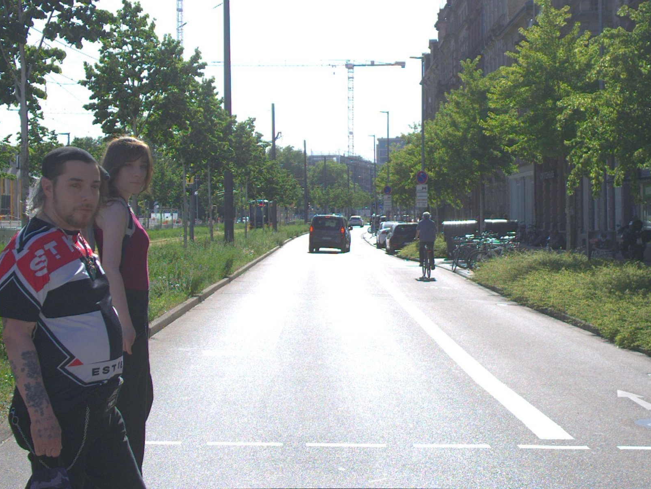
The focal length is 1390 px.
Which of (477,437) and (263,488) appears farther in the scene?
(477,437)

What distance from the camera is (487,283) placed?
116 feet

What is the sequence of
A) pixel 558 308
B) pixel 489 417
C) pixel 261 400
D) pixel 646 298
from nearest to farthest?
pixel 489 417 → pixel 261 400 → pixel 646 298 → pixel 558 308

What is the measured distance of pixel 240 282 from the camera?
107ft

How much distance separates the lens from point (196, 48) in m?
27.0

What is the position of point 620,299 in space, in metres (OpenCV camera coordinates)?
(4.64, 0.85, 21.94)

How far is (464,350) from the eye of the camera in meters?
17.2

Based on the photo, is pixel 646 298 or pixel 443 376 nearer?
pixel 443 376

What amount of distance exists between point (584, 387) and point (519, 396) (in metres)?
1.13

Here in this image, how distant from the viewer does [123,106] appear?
1052 inches

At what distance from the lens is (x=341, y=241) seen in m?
66.9

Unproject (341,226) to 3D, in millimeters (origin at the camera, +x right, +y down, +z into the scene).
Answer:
(784, -854, 67204)

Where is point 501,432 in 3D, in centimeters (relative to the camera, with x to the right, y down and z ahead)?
(131, 139, 1040)

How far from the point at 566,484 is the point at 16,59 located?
10202 mm

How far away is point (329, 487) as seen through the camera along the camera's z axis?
8.13 meters

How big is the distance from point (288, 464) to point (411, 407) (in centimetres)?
297

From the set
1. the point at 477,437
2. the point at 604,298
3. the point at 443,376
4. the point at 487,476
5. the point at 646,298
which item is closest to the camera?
the point at 487,476

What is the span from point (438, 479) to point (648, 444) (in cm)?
223

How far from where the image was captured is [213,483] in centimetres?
813

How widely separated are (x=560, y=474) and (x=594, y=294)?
15.0 m

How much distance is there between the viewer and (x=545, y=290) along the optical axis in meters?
26.7

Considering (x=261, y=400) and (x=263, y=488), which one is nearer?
(x=263, y=488)

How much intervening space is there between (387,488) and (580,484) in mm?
1162
